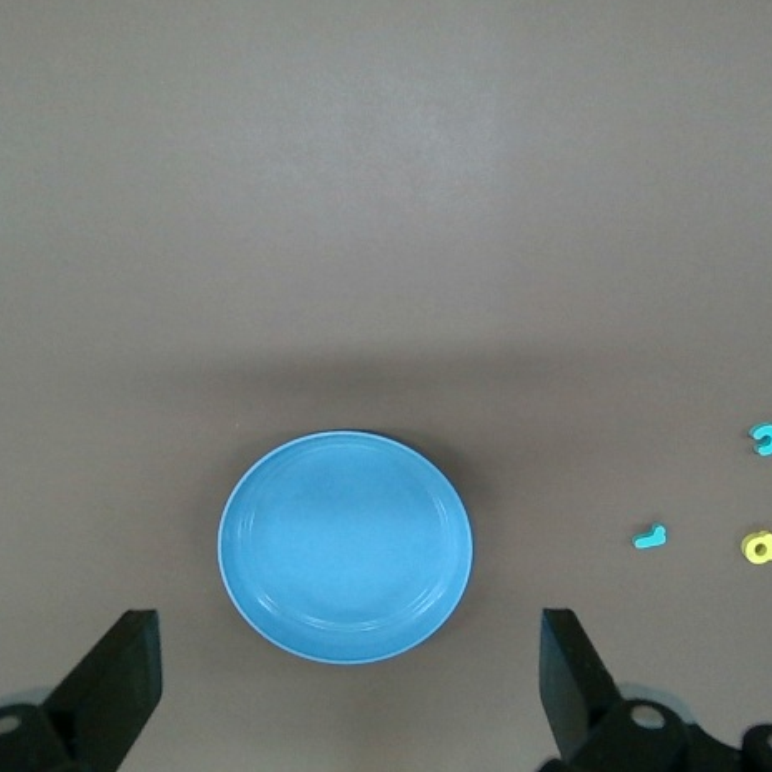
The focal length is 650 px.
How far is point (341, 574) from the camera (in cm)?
52.4
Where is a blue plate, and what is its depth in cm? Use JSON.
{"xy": [345, 539], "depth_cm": 51.9}
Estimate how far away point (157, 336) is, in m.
0.49
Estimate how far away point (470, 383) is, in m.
0.50
